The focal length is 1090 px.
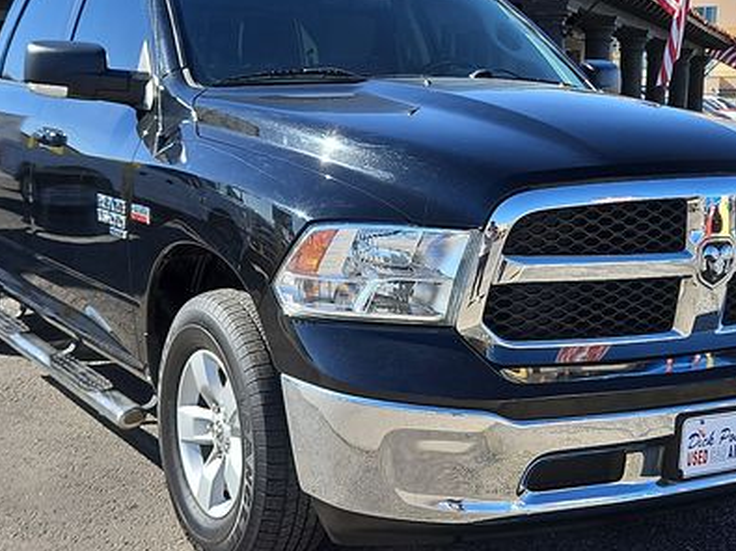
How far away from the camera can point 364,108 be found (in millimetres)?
3231

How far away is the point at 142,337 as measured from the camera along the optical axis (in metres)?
3.73

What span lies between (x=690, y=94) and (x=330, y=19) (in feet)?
73.1

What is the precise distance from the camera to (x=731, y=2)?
6296 cm

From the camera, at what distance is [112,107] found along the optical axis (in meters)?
3.92

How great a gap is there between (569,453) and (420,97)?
127cm

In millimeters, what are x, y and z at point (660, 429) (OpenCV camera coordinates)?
(738, 387, 2753)

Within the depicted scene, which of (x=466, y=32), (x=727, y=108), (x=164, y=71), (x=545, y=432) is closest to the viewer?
(x=545, y=432)

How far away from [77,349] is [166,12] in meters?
2.04

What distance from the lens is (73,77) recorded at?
3.59m

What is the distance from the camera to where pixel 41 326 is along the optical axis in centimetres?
623

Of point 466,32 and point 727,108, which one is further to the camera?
point 727,108

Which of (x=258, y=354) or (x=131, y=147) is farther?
(x=131, y=147)

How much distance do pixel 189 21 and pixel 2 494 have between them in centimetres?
184

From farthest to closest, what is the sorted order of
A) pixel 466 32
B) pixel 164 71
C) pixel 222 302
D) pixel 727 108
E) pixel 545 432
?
pixel 727 108 → pixel 466 32 → pixel 164 71 → pixel 222 302 → pixel 545 432

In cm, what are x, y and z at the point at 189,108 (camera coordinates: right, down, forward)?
(-58, -54, 349)

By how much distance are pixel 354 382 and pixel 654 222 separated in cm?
89

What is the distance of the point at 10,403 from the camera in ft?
16.7

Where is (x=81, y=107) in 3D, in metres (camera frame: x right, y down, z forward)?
(-1.10, -0.65, 4.17)

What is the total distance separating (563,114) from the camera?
322 centimetres

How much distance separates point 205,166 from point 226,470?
905 millimetres

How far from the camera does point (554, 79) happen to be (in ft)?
14.2
